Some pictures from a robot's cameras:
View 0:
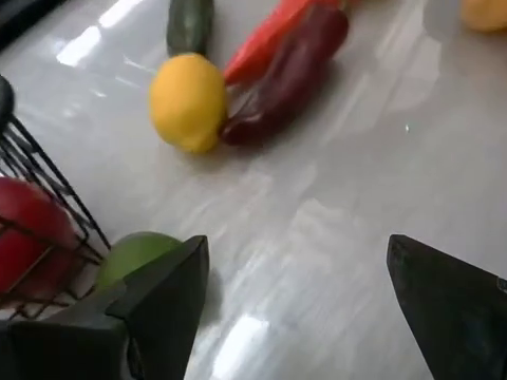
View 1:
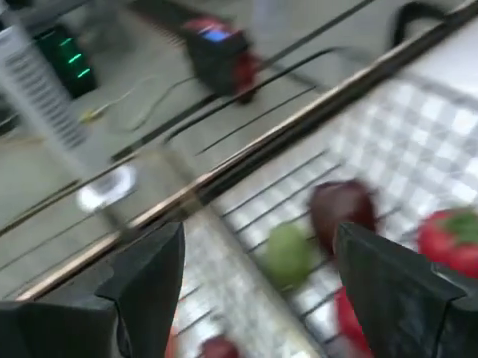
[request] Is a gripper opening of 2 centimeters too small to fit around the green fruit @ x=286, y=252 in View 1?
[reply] Yes.
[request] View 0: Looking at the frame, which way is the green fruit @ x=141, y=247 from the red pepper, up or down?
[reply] Down.
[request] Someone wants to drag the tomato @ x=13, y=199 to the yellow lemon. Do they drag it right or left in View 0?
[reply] Right.
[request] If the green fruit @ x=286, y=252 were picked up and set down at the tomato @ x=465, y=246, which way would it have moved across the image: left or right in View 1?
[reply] Right.
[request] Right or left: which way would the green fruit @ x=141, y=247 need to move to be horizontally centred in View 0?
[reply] Right.
